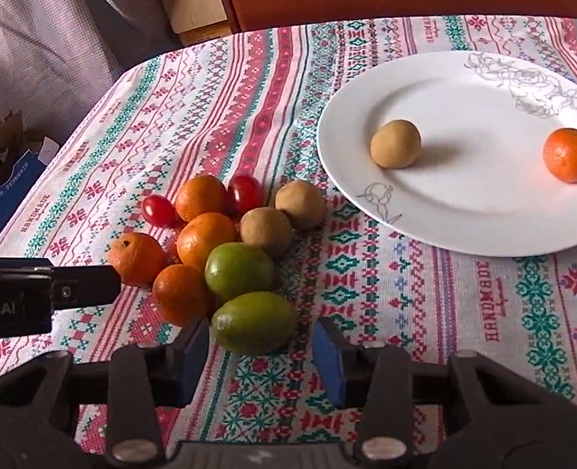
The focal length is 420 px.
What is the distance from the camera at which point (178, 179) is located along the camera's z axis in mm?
289

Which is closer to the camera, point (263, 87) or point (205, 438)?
point (205, 438)

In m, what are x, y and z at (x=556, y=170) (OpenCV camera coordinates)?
(0.150, -0.034, 0.199)

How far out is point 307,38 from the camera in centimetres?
37.9

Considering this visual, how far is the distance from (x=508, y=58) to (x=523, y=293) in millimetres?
211

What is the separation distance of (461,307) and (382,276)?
0.135 ft

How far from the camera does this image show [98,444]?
16.2 cm

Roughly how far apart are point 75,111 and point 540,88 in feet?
2.031

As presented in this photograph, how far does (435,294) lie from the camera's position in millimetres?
183

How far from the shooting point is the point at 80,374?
0.269ft

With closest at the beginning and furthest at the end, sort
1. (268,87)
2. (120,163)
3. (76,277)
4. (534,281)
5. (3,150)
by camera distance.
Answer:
(76,277) < (534,281) < (120,163) < (268,87) < (3,150)

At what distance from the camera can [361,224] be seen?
0.225 m

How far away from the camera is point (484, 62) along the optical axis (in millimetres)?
289

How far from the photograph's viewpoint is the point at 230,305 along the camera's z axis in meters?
0.178

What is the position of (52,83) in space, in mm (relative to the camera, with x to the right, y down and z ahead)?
(-359, -231, 546)

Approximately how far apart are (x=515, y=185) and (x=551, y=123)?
0.246 ft

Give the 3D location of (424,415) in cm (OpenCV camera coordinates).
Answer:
(5.0, 6.5, 13.8)

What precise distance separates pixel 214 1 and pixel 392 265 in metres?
0.492

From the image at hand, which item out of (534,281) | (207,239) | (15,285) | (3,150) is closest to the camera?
(15,285)

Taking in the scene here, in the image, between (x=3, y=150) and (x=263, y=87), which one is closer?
(x=263, y=87)

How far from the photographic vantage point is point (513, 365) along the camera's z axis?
15.1 centimetres

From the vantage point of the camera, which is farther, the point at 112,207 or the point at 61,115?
the point at 61,115

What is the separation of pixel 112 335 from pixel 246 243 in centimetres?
8.9
